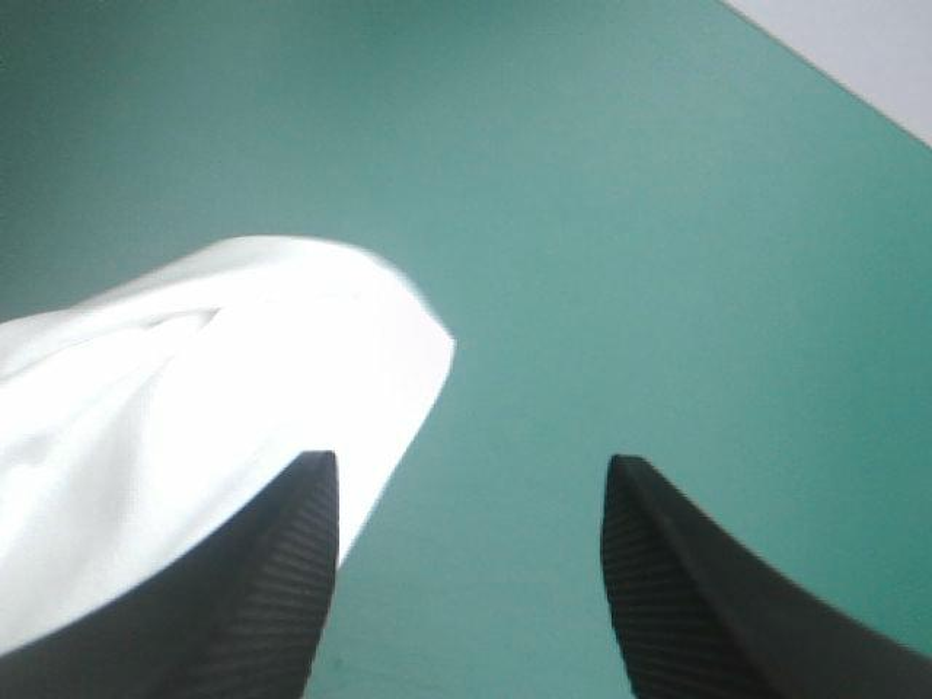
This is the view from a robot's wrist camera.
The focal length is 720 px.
How far must the jaws travel forward to reach the level of the white cloth at (160, 396)?
A: 15.9 centimetres
B: 4.0 centimetres
C: 6.4 centimetres
D: 10.1 centimetres
-> D
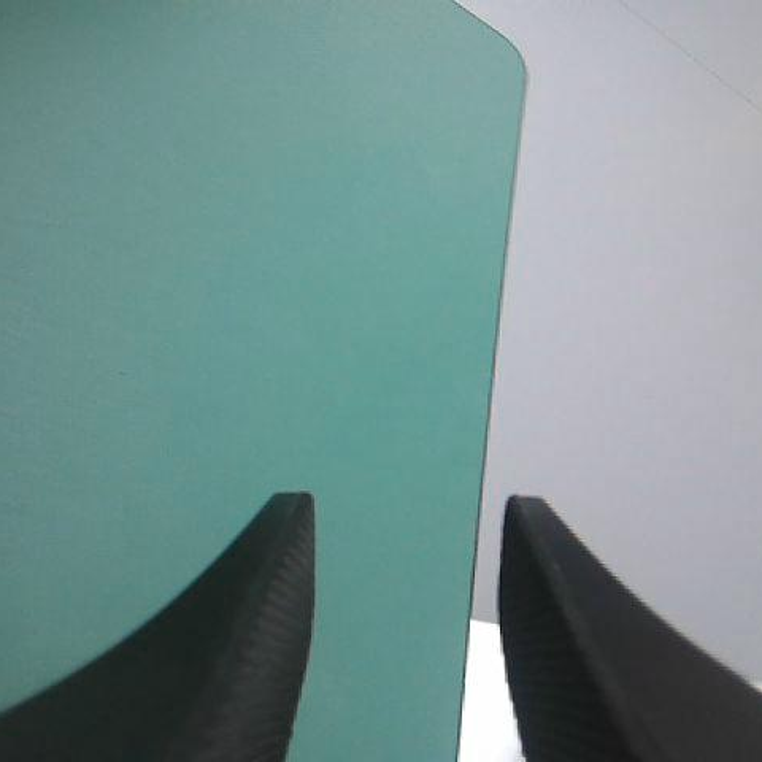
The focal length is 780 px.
How far must the jaws travel forward to reach the level of the bare teal-green cover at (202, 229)?
A: 17.0 centimetres
B: 8.3 centimetres
C: 34.6 centimetres
-> C
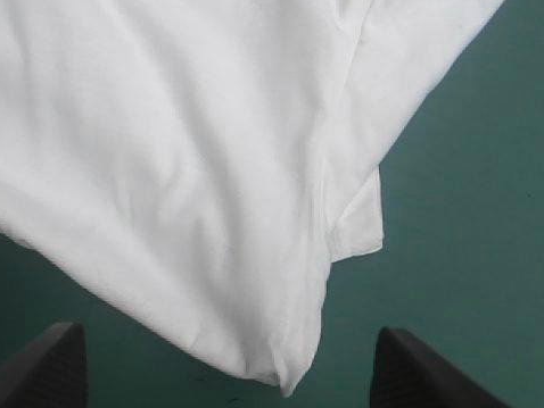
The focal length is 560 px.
How far must the jaws travel forward to reach the level of the white cloth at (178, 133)?
A: 16.0 centimetres
B: 32.2 centimetres
-> A
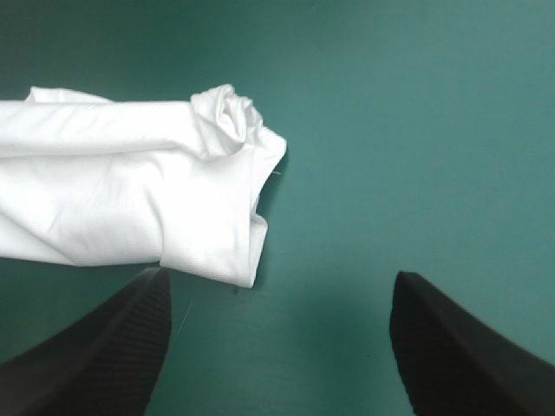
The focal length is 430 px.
How far must the jaws travel forward to reach the level of the white cloth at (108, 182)?
A: 27.7 centimetres
B: 19.2 centimetres
-> B
